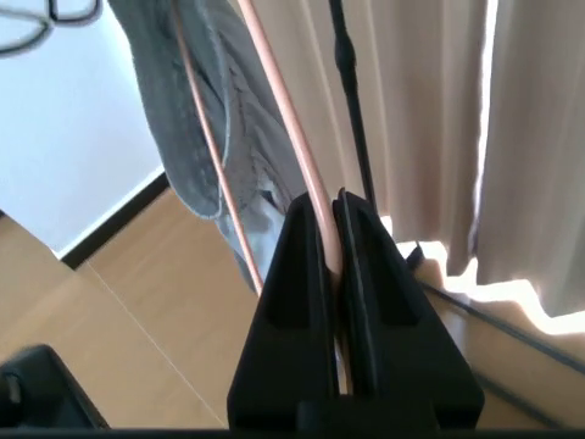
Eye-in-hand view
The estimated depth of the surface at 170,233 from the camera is 1.87 m.
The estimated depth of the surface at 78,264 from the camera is 1.95 m.
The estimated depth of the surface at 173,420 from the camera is 1.32 m.
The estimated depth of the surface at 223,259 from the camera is 1.65 m.
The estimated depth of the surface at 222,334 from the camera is 1.45 m.
